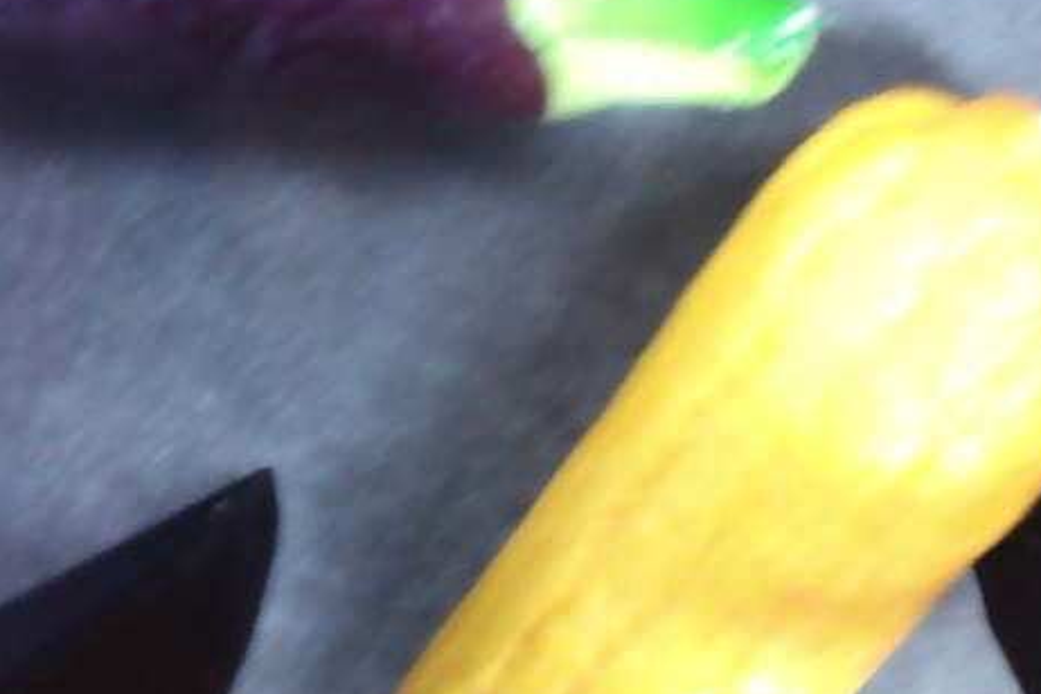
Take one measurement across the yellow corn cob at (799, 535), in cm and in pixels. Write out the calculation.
Physical size ~ 3.8 cm
Edges: (613, 401), (916, 620)
Size in pixels = sqrt((916 - 613)**2 + (620 - 401)**2) = 374 px
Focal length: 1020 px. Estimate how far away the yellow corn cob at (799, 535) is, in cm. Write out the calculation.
Depth = focal length * physical size / size in pixels = 1020 * 3.8 / 374 = 10.4 cm
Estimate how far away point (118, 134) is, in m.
0.142
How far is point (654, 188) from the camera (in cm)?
13.8
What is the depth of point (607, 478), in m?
0.107
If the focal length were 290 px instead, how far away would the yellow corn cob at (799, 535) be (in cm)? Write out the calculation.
Depth = focal length * physical size / size in pixels = 290 * 3.8 / 374 = 2.9 cm
